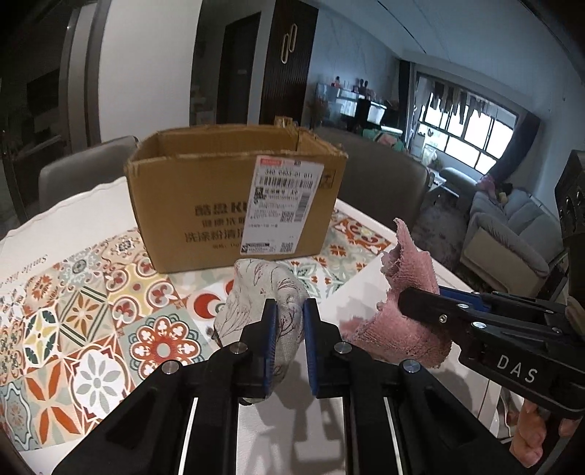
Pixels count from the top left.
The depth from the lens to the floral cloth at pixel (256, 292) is 5.7 in.
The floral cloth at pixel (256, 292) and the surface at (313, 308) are 1.8 in apart.
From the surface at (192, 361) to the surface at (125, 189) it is 18.1 in.
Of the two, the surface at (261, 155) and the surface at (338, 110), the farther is the surface at (338, 110).
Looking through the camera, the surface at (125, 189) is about 16.6 in away.
